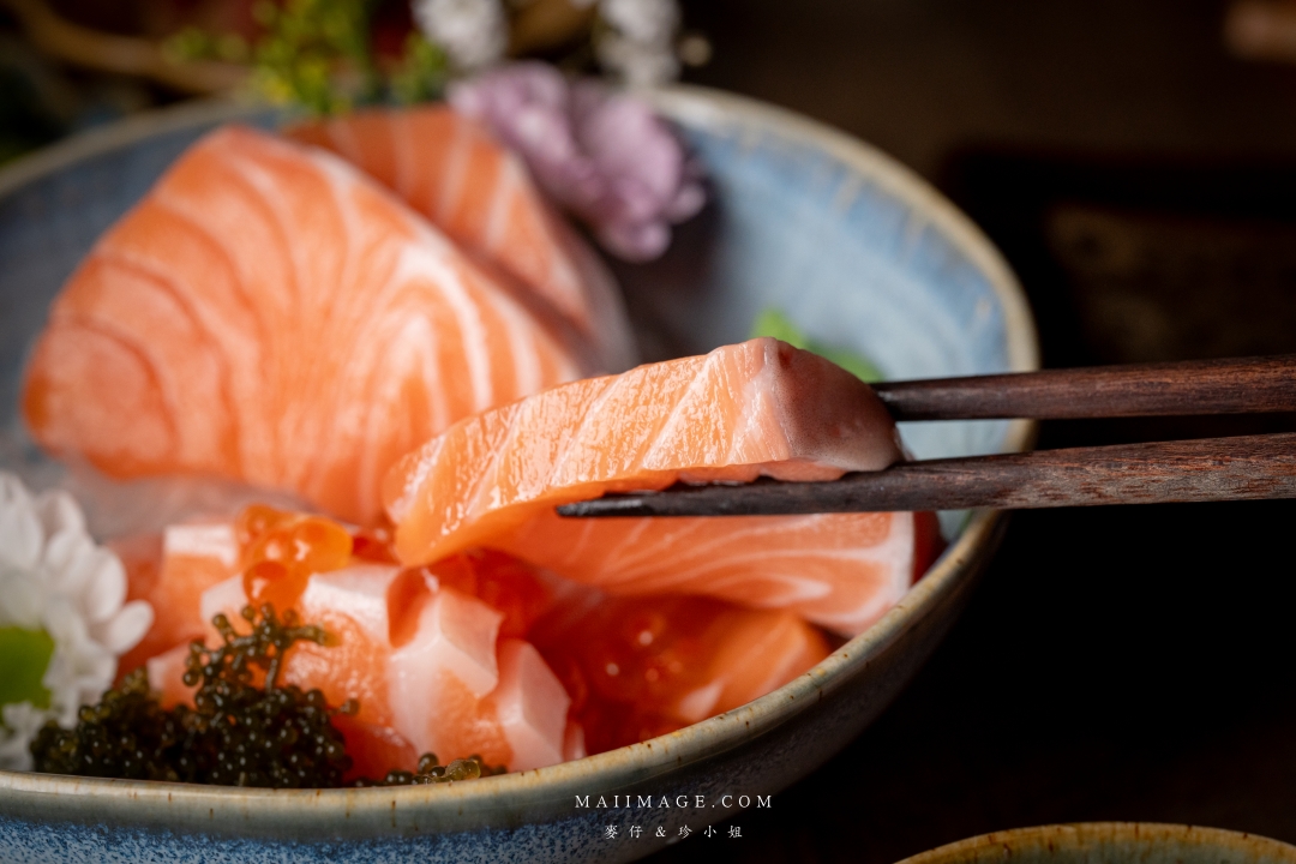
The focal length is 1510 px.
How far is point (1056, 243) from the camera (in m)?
0.223
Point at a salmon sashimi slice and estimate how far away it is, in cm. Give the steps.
Pixel: (276, 329)
Endpoints: (39, 341), (576, 348)
Apparent size = √((576 - 39)² + (348 - 341)²) = 537 px
Real size ≈ 6.7 cm
Depth = focal length × real size / apparent size = 1510 × 6.7 / 537 = 18.8 cm
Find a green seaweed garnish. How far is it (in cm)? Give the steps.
Pixel: (226, 724)
Endpoints: (47, 724), (502, 767)
Apparent size = √((502 - 47)² + (767 - 724)²) = 457 px
Real size ≈ 4.3 cm
Depth = focal length × real size / apparent size = 1510 × 4.3 / 457 = 14.2 cm
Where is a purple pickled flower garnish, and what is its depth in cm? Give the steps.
Pixel: (592, 153)
Endpoints: (483, 76), (687, 217)
Apparent size = √((687 - 483)² + (217 - 76)²) = 248 px
Real size ≈ 3.5 cm
Depth = focal length × real size / apparent size = 1510 × 3.5 / 248 = 21.3 cm
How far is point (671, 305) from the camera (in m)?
0.215
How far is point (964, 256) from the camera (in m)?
0.180
